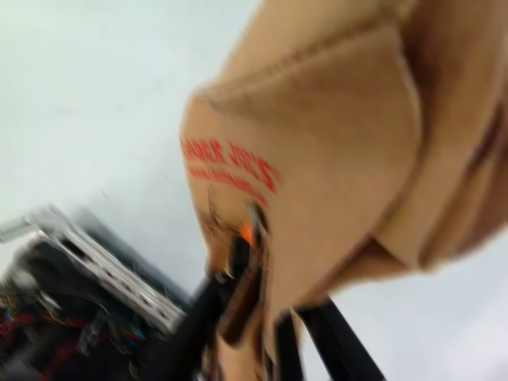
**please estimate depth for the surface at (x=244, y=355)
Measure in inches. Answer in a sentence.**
The depth of the surface at (x=244, y=355) is 3.3 in.

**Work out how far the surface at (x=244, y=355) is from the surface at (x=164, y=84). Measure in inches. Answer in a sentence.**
The distance separating the surface at (x=244, y=355) and the surface at (x=164, y=84) is roughly 17.7 in.

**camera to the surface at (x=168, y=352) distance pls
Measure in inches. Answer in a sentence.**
The surface at (x=168, y=352) appears at a camera distance of 3.3 in.

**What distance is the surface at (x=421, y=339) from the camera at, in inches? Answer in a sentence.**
Looking through the camera, the surface at (x=421, y=339) is about 22.3 in away.

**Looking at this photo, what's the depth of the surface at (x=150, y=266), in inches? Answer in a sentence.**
From where the picture was taken, the surface at (x=150, y=266) is about 19.5 in away.

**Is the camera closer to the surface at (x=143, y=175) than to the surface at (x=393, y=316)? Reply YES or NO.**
YES

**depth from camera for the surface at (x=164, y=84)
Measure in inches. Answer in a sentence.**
The camera sees the surface at (x=164, y=84) at a depth of 14.5 in.

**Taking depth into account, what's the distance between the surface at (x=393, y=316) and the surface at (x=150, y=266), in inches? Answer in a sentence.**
A string stretched from the surface at (x=393, y=316) to the surface at (x=150, y=266) would measure 27.0 in.

